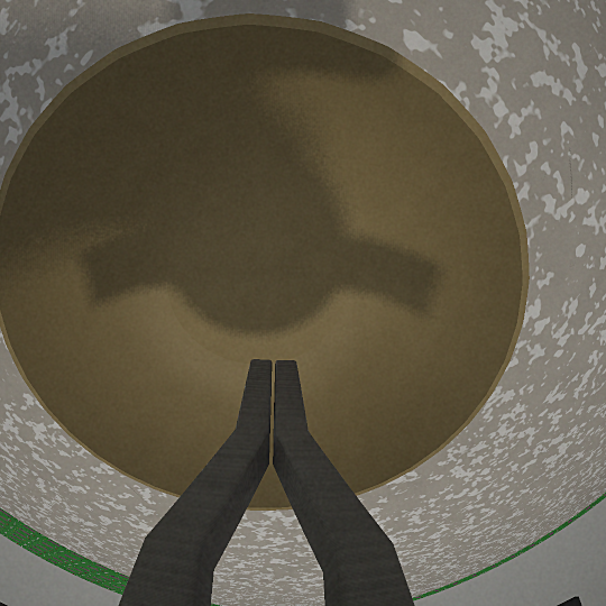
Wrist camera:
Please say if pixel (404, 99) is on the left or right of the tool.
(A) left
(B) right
(B) right
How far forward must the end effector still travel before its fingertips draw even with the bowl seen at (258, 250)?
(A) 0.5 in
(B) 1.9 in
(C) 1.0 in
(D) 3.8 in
(B) 1.9 in
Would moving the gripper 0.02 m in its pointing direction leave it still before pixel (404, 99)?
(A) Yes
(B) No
(B) No
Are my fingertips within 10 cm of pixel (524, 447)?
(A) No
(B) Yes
(A) No
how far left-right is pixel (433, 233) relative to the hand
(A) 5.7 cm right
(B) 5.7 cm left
(A) 5.7 cm right
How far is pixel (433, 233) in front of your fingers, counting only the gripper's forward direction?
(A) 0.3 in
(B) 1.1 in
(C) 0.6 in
(B) 1.1 in
